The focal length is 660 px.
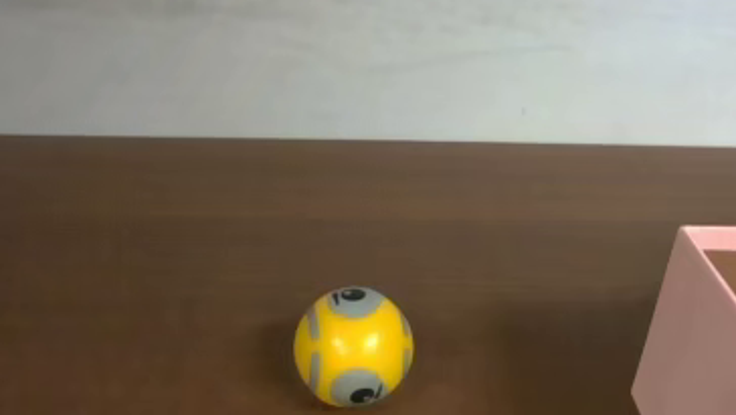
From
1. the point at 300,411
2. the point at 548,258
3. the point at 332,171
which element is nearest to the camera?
the point at 300,411

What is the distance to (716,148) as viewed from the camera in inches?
24.68

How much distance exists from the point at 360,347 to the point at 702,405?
5.91 inches

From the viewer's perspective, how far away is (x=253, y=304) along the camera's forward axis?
404 millimetres

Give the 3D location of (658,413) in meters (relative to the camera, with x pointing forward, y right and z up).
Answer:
(0.304, 0.140, -0.099)

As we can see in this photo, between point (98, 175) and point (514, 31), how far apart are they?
375 mm

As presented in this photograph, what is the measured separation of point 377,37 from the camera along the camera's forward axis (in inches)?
22.95

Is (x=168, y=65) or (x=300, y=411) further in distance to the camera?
(x=168, y=65)

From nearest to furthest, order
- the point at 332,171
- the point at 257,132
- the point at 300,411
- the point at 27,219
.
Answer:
the point at 300,411 < the point at 27,219 < the point at 332,171 < the point at 257,132

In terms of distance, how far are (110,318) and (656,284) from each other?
34.5 cm

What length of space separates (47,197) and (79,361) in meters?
0.20

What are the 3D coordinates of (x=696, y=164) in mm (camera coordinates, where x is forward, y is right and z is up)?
(593, 307, 40)

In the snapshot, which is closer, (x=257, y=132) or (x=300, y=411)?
(x=300, y=411)

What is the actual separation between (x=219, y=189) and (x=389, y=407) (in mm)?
268

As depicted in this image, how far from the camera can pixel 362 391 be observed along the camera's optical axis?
12.21 inches

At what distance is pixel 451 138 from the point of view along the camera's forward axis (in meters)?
0.63

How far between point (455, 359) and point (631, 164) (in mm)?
324

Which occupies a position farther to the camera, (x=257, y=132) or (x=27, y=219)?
(x=257, y=132)

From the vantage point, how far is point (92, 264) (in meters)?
0.44

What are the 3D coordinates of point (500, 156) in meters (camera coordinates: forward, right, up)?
(0.599, 0.122, 0.046)

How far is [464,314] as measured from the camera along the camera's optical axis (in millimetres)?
397

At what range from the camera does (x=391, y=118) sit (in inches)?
24.33

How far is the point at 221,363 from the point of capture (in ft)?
1.18
